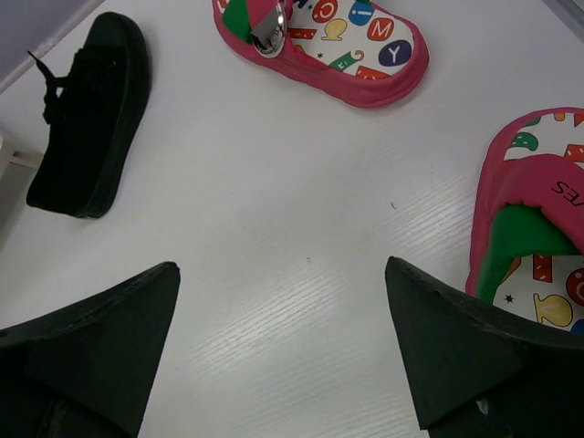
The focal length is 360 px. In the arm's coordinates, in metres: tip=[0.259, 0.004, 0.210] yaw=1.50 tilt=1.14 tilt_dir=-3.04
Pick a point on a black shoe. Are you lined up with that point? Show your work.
Black shoe: at (94, 118)
Spot straight below the gripper: (365, 287)
Error right in the image ≈ -0.277 m
Error up in the image ≈ 0.192 m
Image right, in the arm's axes = (cos(yaw), sin(yaw)) = (cos(1.50), sin(1.50)) = (0.071, 0.997)
Image up, in the arm's axes = (-sin(yaw), cos(yaw)) = (-0.997, 0.071)
Move = error right × image right + error up × image up = -0.277 × (0.071, 0.997) + 0.192 × (-0.997, 0.071) = (-0.211, -0.263) m
New position = tip + move = (0.259, 0.004) + (-0.211, -0.263) = (0.048, -0.259) m
Distance to move = √((-0.211)² + (-0.263)²) = 0.337 m
Lined up (within 0.02 m)? 0.337 ≥ 0.02, so no
